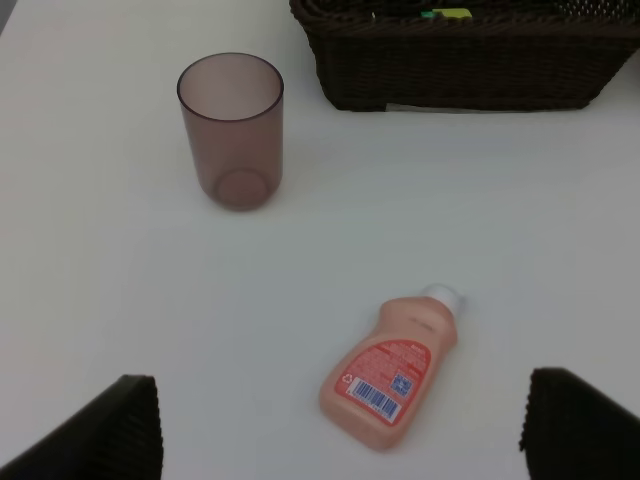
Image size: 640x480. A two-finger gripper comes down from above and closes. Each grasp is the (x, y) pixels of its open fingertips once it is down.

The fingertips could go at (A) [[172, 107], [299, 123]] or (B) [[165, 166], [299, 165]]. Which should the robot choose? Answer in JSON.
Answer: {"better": "A", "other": "slips"}

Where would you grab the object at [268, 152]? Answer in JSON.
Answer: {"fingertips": [[168, 121], [299, 113]]}

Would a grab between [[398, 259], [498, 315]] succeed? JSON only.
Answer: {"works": false, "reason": "slips"}

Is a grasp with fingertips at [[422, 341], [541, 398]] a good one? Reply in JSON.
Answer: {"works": false, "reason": "finger_hits_object"}

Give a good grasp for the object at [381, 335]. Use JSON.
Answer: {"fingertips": [[352, 332], [449, 390]]}

